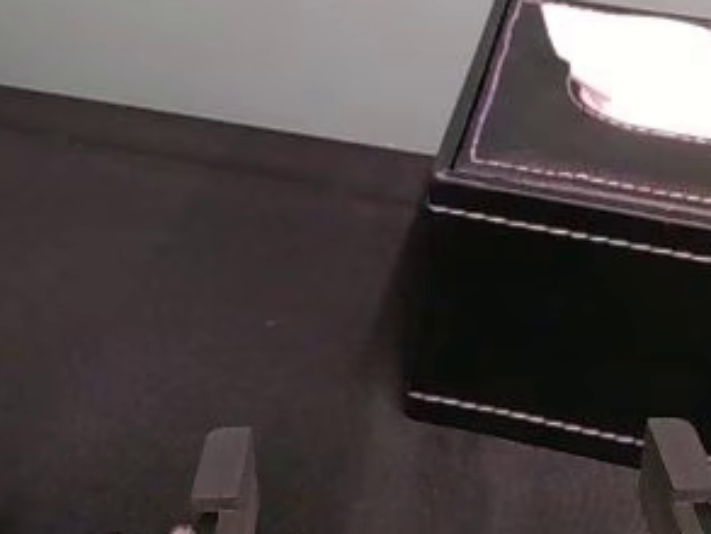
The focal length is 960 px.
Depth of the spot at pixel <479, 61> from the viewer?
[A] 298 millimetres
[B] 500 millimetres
[A]
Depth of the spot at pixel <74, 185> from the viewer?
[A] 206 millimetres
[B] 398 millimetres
[B]
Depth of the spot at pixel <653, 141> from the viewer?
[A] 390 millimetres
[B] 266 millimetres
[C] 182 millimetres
[B]
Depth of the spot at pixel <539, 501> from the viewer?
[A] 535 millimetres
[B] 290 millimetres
[B]
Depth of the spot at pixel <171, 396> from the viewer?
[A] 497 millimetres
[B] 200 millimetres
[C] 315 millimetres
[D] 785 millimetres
[C]
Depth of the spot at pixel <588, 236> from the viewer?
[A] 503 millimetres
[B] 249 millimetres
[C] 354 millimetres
[B]
